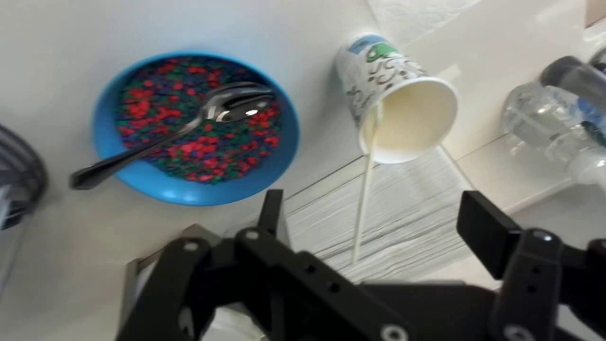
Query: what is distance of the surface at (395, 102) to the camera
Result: 31.9 centimetres
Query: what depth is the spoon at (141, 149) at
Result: 31.2 centimetres
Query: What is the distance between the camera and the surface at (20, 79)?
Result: 30.3 centimetres
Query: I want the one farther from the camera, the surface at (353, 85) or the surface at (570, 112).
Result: The surface at (570, 112)
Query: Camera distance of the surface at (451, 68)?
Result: 39.5 centimetres
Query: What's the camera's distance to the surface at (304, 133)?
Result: 41.7 centimetres
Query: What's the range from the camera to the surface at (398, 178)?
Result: 45.3 centimetres
